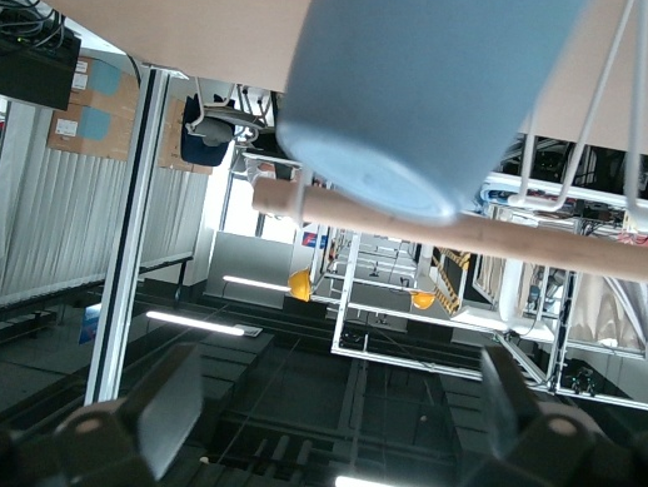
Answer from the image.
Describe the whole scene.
The view is upside down and shows an indoor workspace with metal frames, cardboard boxes and a dark ceiling with bright strip lights. A light-blue cup-like object and a pale wooden rod are close to the camera, near a light tan surface. Two dark gripper fingers show at the edge of the picture opposite that surface.

How would the gripper need to translate, in its own coordinates, for its tips to touch the light-blue plastic cup at (449, 36)? A rough figure will do.
Right 0.03 meters; up 0.10 meters; back 0.04 meters.

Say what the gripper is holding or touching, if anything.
Nothing; its fingers are open and empty.

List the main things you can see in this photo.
A light-blue cup-like object, a pale wooden rod, white wire, metal frames, cardboard boxes, a chair, yellow hard hats, ceiling lights and two dark gripper fingers are in view.

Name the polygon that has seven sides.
A heptagon

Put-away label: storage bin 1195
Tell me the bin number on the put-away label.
1195

displacement to the pale wooden rod at (517, 238), fingertip origin, gripper axes
A rough figure will do.
Right 0.06 meters; up 0.04 meters; forward 0.02 meters.

